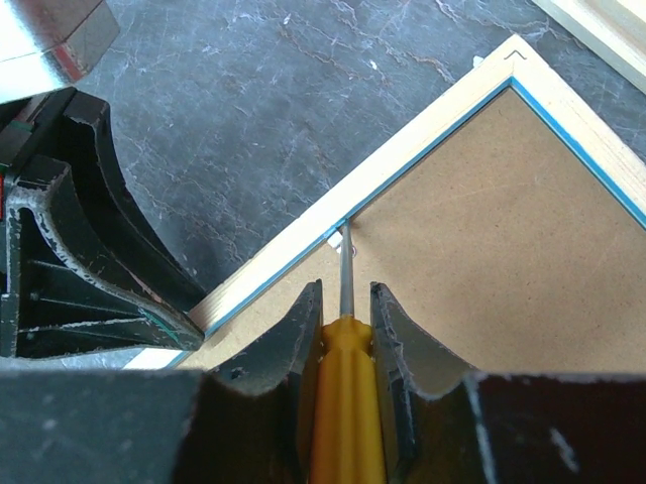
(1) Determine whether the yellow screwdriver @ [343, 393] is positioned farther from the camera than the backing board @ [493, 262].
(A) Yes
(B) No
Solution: B
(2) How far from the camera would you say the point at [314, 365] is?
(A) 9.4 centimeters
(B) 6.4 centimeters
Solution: A
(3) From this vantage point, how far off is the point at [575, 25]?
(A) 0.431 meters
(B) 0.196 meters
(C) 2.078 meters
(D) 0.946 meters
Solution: B
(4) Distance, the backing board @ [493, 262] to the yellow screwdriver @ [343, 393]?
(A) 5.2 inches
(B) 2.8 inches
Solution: A
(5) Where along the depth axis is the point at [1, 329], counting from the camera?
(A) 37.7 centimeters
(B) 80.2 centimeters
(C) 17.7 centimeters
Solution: C
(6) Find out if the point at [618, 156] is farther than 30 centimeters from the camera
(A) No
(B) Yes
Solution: A
